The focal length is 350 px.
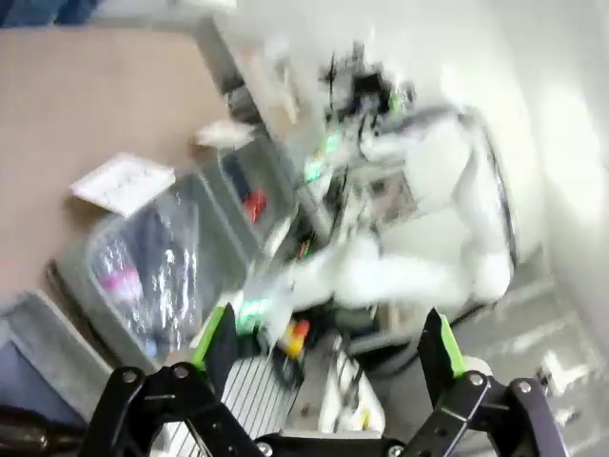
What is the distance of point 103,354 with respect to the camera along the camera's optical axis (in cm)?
37.8

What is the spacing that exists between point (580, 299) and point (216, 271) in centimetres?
330.3

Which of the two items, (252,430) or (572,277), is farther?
(572,277)

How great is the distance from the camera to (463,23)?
2.307 m

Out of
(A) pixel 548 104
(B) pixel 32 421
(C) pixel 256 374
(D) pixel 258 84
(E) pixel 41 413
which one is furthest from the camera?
(A) pixel 548 104

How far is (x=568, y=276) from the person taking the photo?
2.611 metres

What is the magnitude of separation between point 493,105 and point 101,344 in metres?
3.225

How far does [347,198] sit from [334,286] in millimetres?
1838

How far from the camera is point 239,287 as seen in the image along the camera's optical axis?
58.9 centimetres

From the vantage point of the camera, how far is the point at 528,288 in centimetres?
304.6

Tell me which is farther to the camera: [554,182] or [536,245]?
[536,245]

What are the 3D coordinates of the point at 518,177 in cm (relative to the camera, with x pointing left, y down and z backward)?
(-206.4, -54.1, -286.8)

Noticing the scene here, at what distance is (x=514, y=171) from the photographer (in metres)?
2.855

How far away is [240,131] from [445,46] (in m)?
2.544

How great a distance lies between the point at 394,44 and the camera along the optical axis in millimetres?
2558

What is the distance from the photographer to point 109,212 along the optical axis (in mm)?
458

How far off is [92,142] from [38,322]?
0.309 metres

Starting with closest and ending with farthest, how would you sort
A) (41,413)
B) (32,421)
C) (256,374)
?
(32,421), (41,413), (256,374)

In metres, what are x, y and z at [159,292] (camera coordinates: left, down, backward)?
(0.227, 0.093, -0.503)

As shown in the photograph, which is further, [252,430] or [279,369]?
[279,369]

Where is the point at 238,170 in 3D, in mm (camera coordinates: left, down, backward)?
(170, -161, -868)

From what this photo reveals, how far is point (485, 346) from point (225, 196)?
3.026 m

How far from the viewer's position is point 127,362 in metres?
0.365
